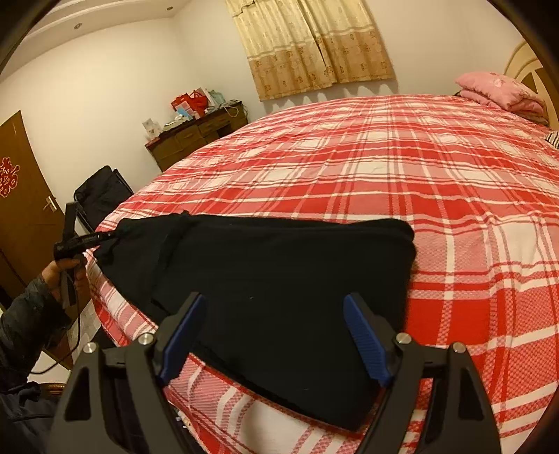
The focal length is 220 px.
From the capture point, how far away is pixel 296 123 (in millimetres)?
703

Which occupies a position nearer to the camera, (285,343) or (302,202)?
(285,343)

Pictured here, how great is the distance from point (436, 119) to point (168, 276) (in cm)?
70.0

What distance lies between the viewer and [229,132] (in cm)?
229.5

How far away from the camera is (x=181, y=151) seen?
1797mm

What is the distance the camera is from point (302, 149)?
0.435m

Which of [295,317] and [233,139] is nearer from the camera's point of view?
[295,317]

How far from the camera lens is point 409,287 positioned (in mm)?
129

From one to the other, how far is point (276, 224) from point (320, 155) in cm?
22.3

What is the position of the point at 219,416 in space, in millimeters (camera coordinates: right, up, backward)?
(-38, -128, -111)

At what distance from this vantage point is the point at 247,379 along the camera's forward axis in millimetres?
113

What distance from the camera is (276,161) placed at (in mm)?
420

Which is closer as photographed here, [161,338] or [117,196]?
[161,338]

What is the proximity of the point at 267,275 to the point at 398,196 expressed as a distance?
164 millimetres

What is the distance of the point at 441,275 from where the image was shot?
0.397 ft

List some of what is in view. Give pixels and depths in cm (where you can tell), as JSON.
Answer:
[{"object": "pink pillow", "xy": [500, 90]}, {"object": "black bag", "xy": [101, 195], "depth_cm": 149.8}, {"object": "pants", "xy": [280, 272], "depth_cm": 16.6}]

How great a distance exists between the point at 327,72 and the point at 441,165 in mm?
2016

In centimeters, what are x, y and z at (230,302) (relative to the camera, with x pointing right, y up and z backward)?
(-3.4, -5.1, -16.3)
